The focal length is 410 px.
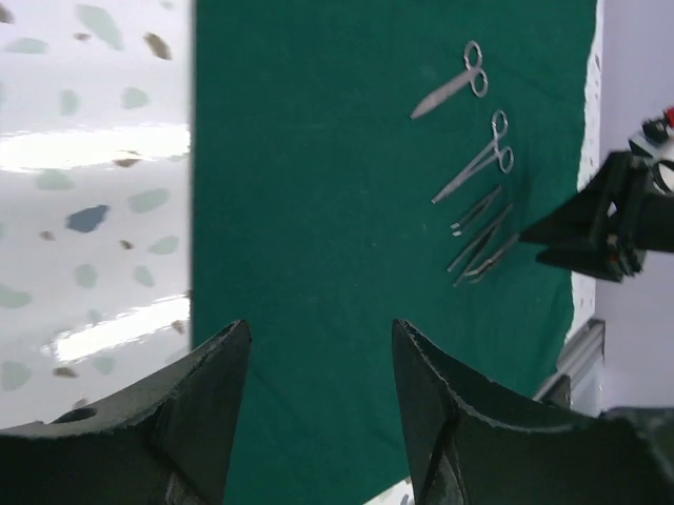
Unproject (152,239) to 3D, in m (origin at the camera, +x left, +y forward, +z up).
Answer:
(0.103, 0.220, 0.009)

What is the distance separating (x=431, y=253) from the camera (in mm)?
390

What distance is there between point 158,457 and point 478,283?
425 millimetres

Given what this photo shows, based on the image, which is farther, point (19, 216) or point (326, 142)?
point (326, 142)

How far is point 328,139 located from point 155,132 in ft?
0.39

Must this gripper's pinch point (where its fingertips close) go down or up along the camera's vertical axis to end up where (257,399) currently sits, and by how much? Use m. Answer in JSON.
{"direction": "down", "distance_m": 0.072}

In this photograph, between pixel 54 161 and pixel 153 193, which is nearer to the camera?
pixel 54 161

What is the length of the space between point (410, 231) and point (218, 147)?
0.19 m

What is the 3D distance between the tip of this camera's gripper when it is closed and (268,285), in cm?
13.0

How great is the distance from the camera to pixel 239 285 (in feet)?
0.84

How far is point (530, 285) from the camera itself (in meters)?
0.55

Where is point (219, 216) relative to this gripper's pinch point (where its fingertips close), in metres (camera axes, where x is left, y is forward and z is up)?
(0.066, 0.095, 0.048)

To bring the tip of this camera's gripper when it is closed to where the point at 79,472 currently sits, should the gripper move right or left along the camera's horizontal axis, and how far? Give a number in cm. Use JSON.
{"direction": "left", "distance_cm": 2.4}

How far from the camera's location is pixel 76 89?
0.19 metres

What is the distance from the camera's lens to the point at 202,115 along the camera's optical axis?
9.07 inches

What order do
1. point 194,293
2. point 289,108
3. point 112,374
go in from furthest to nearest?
point 289,108
point 194,293
point 112,374

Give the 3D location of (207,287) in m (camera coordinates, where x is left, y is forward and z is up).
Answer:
(0.081, 0.244, -0.019)

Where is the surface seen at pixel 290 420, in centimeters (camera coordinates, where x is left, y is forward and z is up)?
(3.9, 29.6, -11.9)

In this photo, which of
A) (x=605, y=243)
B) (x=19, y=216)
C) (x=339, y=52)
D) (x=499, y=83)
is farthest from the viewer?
(x=499, y=83)

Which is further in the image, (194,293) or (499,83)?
(499,83)

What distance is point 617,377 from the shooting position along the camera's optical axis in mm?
815

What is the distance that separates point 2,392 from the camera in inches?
7.24

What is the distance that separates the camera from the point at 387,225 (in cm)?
34.4

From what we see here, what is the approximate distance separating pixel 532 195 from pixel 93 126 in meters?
0.49

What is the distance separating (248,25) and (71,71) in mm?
102

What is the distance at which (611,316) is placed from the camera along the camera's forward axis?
31.19 inches
